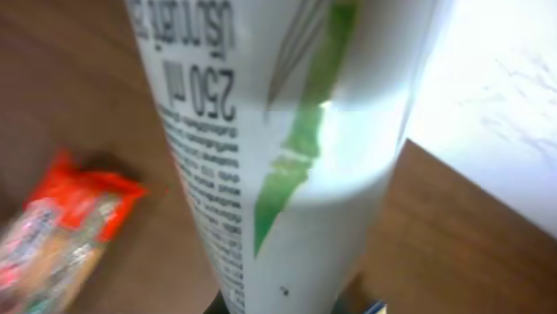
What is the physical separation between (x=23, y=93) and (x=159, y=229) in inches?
8.13

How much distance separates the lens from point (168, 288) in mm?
320

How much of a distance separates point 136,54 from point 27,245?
233 millimetres

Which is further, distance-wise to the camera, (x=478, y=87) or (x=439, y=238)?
(x=439, y=238)

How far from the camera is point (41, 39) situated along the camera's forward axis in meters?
0.325

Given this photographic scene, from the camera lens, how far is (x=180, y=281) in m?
0.325

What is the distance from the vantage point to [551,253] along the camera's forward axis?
1.752 feet

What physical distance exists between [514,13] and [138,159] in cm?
38.9

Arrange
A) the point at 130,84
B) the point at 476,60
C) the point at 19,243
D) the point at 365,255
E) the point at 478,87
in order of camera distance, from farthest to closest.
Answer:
the point at 365,255 > the point at 130,84 > the point at 478,87 > the point at 476,60 > the point at 19,243

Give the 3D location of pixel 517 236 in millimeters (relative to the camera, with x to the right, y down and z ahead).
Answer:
(424, 141, 512)

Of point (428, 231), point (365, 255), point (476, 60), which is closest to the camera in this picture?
point (476, 60)

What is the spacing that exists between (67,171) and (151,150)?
86 mm

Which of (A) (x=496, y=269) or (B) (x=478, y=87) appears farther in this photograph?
(A) (x=496, y=269)

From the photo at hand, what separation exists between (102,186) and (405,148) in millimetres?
419

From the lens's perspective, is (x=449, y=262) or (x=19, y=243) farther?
(x=449, y=262)

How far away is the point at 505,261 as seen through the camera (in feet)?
1.617

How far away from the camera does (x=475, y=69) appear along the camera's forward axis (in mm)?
299

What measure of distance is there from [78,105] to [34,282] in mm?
183

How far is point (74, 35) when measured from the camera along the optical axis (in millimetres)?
337

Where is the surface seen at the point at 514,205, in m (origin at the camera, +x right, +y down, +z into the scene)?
(0.418, 0.087, 0.511)

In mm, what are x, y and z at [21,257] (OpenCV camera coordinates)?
(-221, 87, 248)

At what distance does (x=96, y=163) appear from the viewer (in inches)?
12.59

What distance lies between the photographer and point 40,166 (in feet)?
0.992
